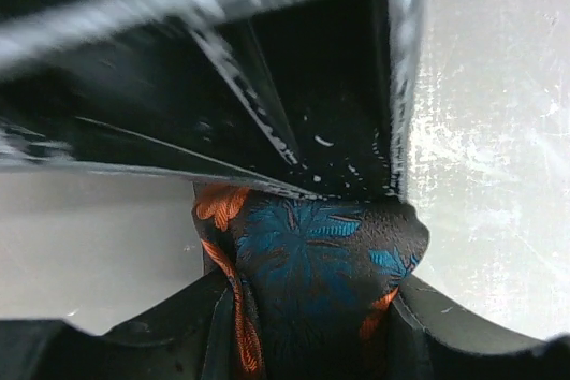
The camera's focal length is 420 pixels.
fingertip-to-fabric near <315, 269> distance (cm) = 5.7
